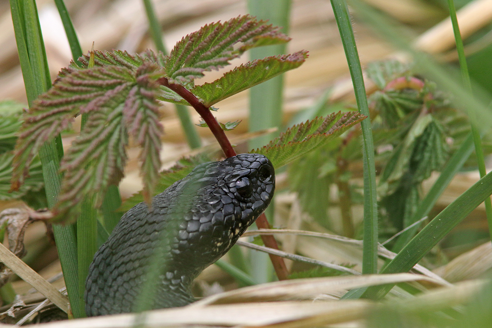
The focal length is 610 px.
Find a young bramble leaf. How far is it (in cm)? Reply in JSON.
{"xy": [102, 128], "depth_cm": 14.7}
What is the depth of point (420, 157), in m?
0.248
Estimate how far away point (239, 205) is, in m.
0.178
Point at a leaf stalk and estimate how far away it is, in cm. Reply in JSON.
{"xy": [228, 153], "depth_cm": 18.8}
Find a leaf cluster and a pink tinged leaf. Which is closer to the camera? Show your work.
Leaf cluster: at (137, 103), depth ≈ 14.8 cm
Pink tinged leaf: at (216, 46), depth ≈ 16.8 cm
Depths: 14.8 < 16.8
Answer: leaf cluster
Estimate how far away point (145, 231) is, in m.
0.172
